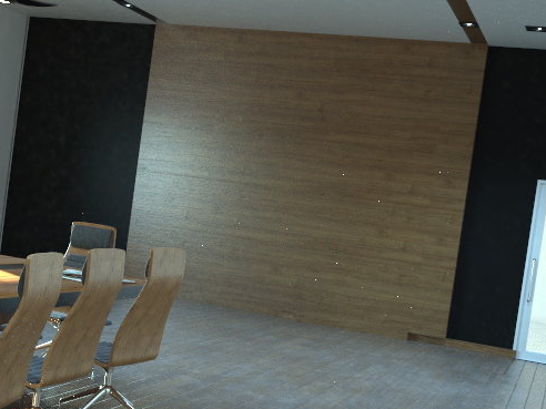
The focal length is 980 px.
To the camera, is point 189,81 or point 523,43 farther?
point 189,81

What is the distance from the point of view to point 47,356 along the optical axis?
192 inches

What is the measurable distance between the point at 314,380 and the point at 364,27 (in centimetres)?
515

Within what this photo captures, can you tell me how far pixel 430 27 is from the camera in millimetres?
11585

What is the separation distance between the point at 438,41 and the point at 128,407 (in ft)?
25.6

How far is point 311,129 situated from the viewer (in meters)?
12.8

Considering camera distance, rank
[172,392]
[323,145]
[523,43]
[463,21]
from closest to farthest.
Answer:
[172,392]
[463,21]
[523,43]
[323,145]

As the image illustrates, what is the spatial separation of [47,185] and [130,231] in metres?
1.54

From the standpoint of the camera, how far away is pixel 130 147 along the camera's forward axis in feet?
44.9

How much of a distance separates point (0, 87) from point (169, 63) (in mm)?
2499

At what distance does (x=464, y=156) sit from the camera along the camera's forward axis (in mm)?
12247

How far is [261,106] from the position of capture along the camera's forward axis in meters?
13.0

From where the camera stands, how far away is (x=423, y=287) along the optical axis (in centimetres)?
1233

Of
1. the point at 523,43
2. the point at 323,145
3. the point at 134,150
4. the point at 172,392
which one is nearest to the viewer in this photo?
the point at 172,392

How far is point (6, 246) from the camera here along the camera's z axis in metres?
14.2

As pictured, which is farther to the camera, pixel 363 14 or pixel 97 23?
pixel 97 23

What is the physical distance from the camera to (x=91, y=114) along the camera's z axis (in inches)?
547

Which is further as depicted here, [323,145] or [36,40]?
[36,40]

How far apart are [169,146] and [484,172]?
416 centimetres

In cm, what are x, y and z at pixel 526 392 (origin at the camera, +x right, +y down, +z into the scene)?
(240, 180, 956)

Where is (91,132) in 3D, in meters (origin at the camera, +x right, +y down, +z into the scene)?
(-2.59, -1.03, 13.88)

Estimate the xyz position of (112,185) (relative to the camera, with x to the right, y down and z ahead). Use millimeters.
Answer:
(-2263, -268, 13750)

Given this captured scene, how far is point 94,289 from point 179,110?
28.2 feet
